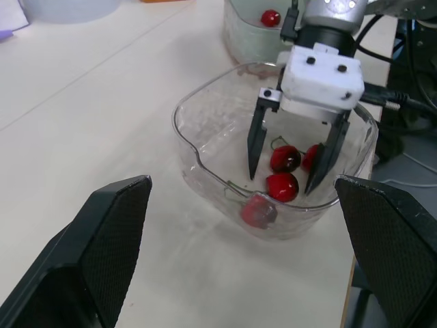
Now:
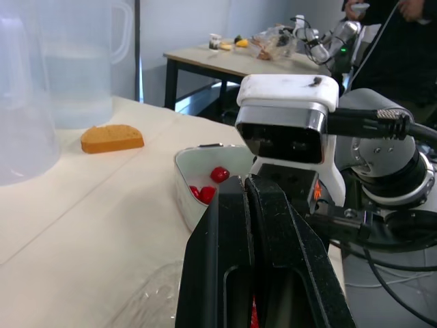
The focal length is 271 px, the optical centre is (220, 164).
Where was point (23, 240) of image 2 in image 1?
[96, 60]
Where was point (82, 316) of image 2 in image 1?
[144, 106]
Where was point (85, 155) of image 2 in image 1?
[142, 3]
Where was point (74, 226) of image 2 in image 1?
[135, 54]
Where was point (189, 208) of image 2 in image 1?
[236, 36]
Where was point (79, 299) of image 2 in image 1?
[142, 97]
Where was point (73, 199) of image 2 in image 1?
[133, 35]
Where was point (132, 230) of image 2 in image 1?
[184, 60]
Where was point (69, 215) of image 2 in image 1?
[130, 46]
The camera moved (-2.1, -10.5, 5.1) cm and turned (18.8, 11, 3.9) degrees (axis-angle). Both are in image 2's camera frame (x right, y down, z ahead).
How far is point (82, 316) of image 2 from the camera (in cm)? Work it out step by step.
Match in image 1: (144, 106)
Lens distortion: small
Corrected for the turn = (144, 106) rotated by (-18.8, -11, -3.9) degrees = (84, 203)
Parallax in y = 203 - 316 = -113 px
Pixels from centre = 203 - 164 = 39 px
Depth = (focal length · move down - pixels from centre · move ahead) / parallax = (271 · (-10.5) - 39 · 5.1) / (-113) = (-2845.5 - 198.9) / (-113) = -3044.4 / (-113) = 26.9 cm
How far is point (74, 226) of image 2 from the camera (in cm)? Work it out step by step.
Match in image 1: (135, 54)
Lens distortion: small
Corrected for the turn = (135, 54) rotated by (-18.8, -11, -3.9) degrees = (77, 151)
Parallax in y = 151 - 226 = -75 px
Pixels from centre = 151 - 164 = -13 px
Depth = (focal length · move down - pixels from centre · move ahead) / parallax = (271 · (-10.5) - (-13) · 5.1) / (-75) = (-2845.5 - (-66.3)) / (-75) = -2779.2 / (-75) = 37.1 cm
